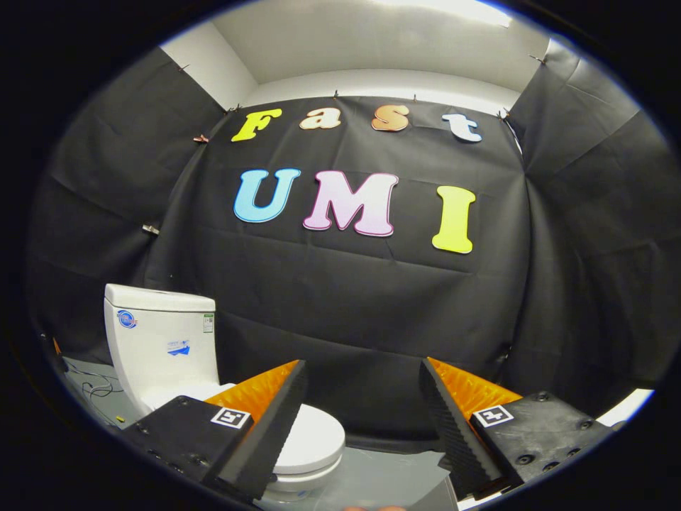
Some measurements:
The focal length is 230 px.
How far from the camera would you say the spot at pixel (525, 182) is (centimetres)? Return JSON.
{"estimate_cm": 76.8}

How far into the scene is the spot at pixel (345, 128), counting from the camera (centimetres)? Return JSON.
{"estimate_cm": 109.3}

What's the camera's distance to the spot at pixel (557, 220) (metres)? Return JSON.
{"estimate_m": 0.577}

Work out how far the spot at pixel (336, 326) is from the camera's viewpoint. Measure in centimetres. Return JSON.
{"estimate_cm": 79.6}

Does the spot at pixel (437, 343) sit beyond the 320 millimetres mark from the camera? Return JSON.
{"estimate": true}

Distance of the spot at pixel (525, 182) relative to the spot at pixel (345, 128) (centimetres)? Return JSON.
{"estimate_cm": 97.1}

